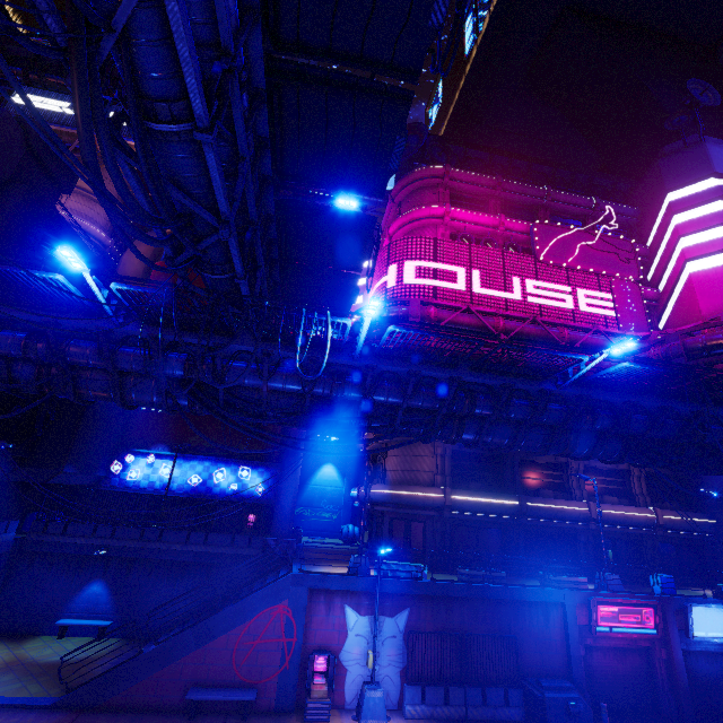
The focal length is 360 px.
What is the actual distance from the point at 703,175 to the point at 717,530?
29024 millimetres

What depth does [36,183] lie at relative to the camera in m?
22.4

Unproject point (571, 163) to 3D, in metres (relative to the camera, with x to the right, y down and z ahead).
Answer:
(37.93, -35.89, 65.44)

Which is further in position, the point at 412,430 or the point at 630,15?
the point at 630,15

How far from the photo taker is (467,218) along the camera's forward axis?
31.5 meters

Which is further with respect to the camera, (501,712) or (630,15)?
(630,15)

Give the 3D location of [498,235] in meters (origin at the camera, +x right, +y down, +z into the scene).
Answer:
(12.22, -11.22, 32.19)

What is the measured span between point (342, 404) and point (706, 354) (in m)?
21.1

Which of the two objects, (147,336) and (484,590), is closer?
(147,336)

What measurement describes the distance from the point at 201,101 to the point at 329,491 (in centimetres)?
3361

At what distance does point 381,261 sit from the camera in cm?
3023

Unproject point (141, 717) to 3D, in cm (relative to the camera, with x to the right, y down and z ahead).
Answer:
(-777, 1261, 1279)

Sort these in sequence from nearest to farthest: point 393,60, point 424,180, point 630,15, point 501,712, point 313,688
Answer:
point 393,60
point 313,688
point 501,712
point 424,180
point 630,15

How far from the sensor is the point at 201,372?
8.71 m

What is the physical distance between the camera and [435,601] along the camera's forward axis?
16297 millimetres

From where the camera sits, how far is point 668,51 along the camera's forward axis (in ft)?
150

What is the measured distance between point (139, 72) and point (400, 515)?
81.7 ft

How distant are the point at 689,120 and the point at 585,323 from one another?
24062mm

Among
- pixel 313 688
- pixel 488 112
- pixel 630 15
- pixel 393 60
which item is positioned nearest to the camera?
pixel 393 60

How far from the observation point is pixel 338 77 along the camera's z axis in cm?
1042

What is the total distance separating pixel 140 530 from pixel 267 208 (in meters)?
19.0

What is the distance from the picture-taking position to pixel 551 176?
142 ft

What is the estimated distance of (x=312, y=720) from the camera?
13.4m
